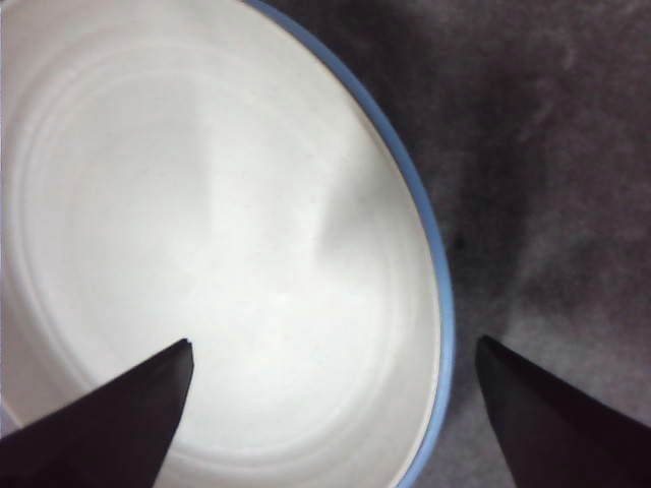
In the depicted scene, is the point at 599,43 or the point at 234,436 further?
the point at 234,436

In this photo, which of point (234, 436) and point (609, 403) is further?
point (234, 436)

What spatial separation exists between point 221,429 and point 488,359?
0.134 meters

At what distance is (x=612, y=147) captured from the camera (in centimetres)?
11.7

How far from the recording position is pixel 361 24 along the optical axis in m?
0.136

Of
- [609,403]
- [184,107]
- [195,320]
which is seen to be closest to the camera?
[609,403]

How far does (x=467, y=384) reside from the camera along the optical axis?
151mm

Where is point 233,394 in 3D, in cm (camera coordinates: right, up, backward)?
(-4.1, -6.3, -19.0)

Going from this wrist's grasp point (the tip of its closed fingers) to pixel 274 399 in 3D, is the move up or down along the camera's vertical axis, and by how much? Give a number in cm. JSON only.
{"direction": "down", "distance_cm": 3.2}

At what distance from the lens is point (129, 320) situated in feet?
0.650

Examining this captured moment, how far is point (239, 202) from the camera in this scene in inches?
6.36

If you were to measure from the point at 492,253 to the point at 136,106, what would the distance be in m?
0.132

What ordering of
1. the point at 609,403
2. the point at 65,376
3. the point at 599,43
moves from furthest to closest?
the point at 65,376
the point at 609,403
the point at 599,43

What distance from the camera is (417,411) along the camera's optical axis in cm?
13.9

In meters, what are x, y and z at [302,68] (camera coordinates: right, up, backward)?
(-0.009, 0.048, -0.127)

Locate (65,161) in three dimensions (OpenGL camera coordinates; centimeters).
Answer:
(-10.9, 3.3, -18.8)

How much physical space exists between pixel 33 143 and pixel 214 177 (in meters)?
0.085

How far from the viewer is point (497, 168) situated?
5.12 inches

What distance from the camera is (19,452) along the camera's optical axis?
72 mm

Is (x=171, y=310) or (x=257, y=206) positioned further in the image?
(x=171, y=310)

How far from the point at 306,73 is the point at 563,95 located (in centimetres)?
6.8

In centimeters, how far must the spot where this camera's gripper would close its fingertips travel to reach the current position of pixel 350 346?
3.6

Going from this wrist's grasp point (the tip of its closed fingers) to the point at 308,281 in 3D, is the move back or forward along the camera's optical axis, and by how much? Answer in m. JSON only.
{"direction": "forward", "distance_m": 0.035}

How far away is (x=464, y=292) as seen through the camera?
0.471ft

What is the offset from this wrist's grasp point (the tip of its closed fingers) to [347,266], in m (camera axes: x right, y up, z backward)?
(0.003, 0.022, -0.027)
